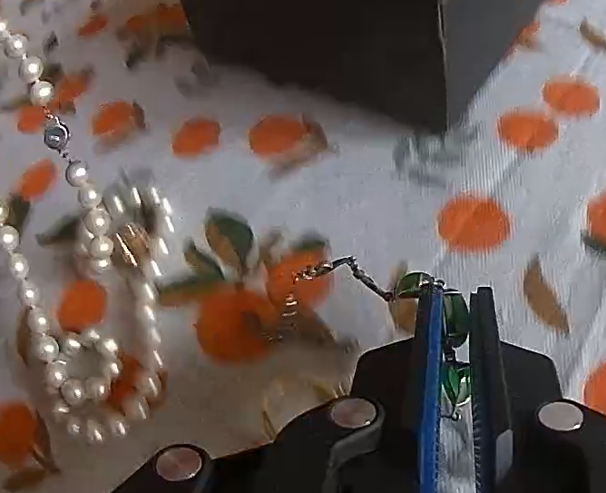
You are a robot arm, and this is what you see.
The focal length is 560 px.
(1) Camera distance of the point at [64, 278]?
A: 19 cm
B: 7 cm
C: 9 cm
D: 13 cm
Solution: A
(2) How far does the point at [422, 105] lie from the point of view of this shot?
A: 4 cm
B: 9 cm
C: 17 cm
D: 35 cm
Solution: C
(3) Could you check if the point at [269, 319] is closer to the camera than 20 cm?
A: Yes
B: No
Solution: A
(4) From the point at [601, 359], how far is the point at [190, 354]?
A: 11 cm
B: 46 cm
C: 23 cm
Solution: A
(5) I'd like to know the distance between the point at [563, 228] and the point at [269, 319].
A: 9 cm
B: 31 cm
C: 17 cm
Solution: A
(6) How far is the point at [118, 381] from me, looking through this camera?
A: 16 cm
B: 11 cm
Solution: A
